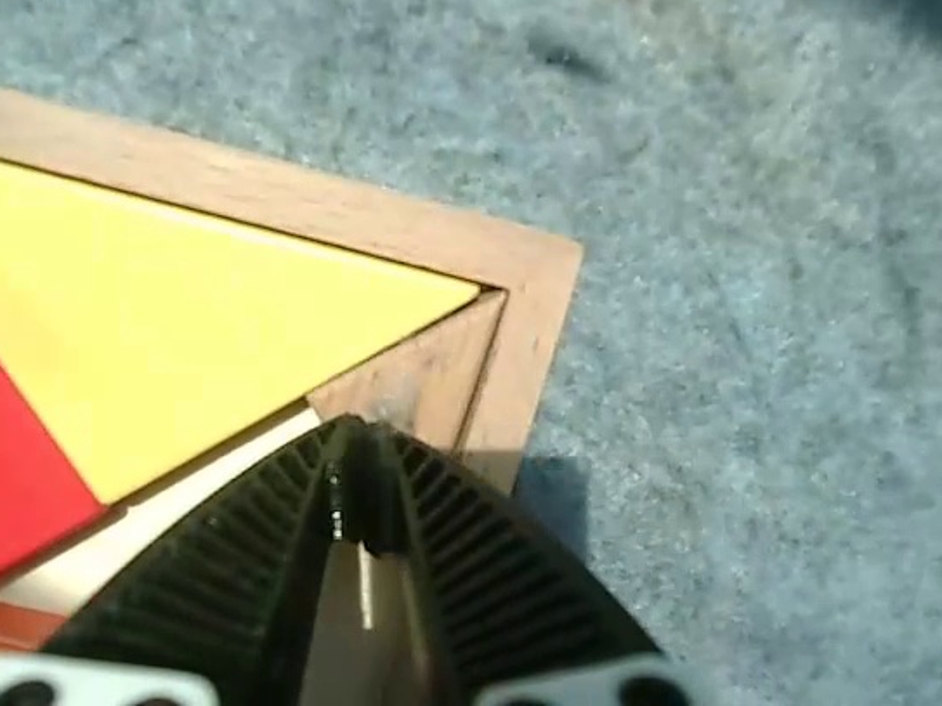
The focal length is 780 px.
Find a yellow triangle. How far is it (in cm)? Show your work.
Location: (151, 325)
Endpoints: (88, 485), (160, 204)
Size in pixels = √((160 - 88)² + (485 - 204)²) = 290 px
Actual size ≈ 4.6 cm
Distance from the camera = focal length × actual size / size in pixels = 780 × 4.6 / 290 = 12.4 cm
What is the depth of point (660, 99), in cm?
12.1
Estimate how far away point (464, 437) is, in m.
0.124
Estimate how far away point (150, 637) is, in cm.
8.0
